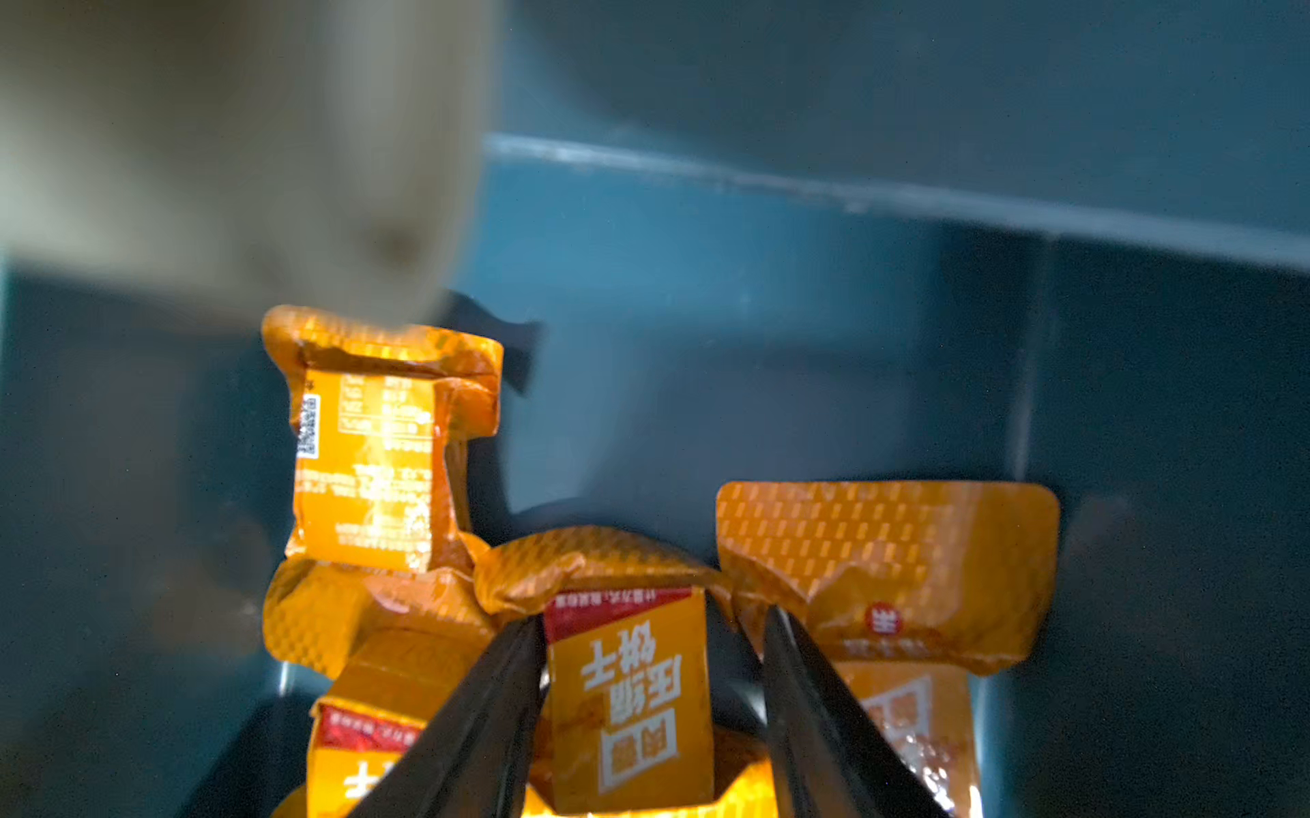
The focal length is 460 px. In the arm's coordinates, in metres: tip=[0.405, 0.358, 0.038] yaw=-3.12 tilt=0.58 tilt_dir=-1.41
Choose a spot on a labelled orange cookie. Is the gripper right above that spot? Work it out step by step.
Labelled orange cookie: at (631, 694)
Going straight down, the gripper lands at: (647, 656)
Error right in the image ~ -0.003 m
Error up in the image ~ -0.006 m
Image right, in the arm's axes = (cos(yaw), sin(yaw)) = (cos(-3.12), sin(-3.12)) = (-1.000, -0.022)
Image up, in the arm's axes = (-sin(yaw), cos(yaw)) = (0.022, -1.000)
Move = error right * image right + error up * image up = -0.003 * (-1.000, -0.022) + (-0.006) * (0.022, -1.000) = (0.003, 0.006) m
Target = tip + move = (0.405, 0.358) + (0.003, 0.006) = (0.408, 0.364) m
Distance to move = sqrt(0.003**2 + 0.006**2) = 0.007 m
Lined up (within 0.02 m)? 0.007 < 0.02, so yes
